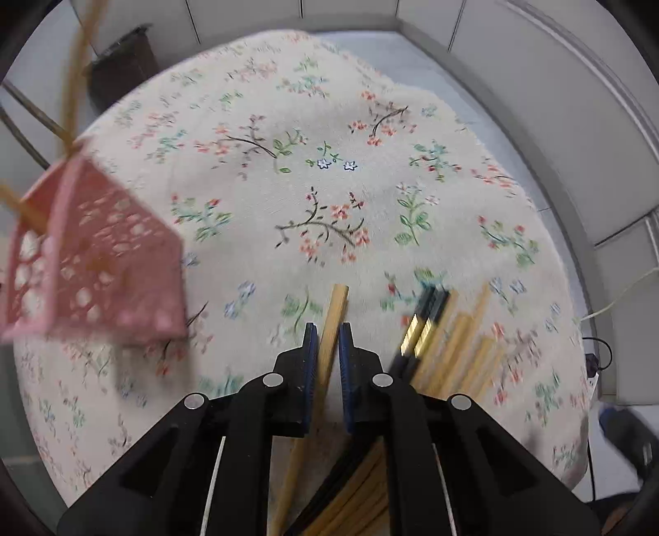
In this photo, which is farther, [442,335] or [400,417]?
[442,335]

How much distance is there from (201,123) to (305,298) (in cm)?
17.4

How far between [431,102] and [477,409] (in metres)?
0.246

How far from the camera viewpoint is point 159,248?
118mm

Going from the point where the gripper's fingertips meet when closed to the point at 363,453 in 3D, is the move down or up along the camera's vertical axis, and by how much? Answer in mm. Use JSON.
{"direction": "down", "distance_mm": 66}

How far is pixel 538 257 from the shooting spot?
0.140 m

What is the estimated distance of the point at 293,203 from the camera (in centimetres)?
15.6

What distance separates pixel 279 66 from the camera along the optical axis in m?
0.196

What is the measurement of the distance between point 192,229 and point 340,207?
10.0 centimetres

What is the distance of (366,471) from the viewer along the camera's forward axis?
0.352ft

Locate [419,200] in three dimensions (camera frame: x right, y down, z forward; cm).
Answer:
(5.9, -4.5, 15.7)

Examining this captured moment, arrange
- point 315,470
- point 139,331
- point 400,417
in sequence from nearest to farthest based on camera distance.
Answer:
point 400,417 < point 139,331 < point 315,470

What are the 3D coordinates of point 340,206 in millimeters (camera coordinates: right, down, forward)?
(7, -39, 155)

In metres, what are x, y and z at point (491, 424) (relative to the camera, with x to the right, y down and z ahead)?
(0.048, 0.046, 0.054)

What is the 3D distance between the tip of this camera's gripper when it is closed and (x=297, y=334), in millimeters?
17

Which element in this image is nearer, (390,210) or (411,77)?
(390,210)

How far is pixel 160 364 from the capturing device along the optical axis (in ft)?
0.418

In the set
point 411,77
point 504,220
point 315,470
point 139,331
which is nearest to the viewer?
point 139,331

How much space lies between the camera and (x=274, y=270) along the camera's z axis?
144 mm

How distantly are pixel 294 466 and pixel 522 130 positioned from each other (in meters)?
0.805

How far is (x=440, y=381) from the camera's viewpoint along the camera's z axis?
0.402 feet

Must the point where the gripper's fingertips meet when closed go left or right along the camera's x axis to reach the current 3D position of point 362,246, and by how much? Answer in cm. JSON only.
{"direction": "right", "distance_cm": 2.0}

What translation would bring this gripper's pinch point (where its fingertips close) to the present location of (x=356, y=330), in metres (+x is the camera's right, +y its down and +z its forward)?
(0.015, -0.002, 0.003)

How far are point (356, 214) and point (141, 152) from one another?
0.204m

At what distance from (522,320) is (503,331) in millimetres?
20

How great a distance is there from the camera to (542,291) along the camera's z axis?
136 mm
